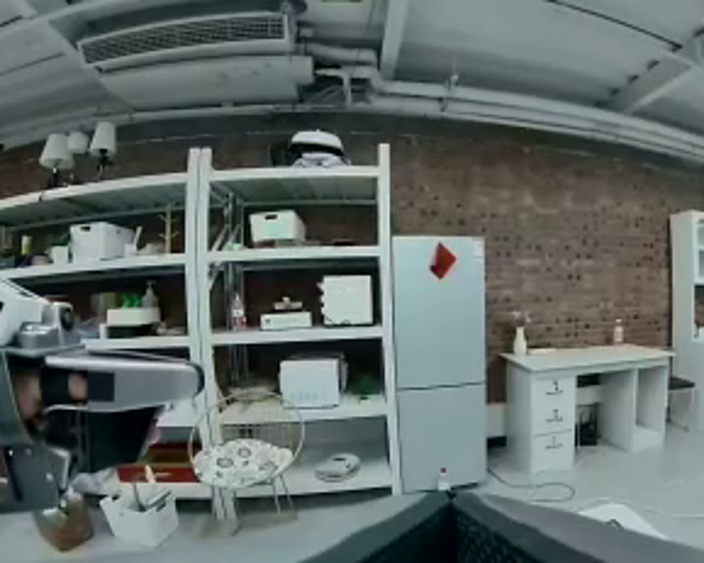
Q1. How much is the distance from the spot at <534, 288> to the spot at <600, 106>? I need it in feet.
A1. 6.0 feet.

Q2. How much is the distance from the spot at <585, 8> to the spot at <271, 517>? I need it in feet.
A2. 11.3 feet.

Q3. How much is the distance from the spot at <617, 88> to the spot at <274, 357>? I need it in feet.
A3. 11.1 feet.

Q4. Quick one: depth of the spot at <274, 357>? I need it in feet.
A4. 8.3 feet.

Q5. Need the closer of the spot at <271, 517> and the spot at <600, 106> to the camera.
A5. The spot at <271, 517>.

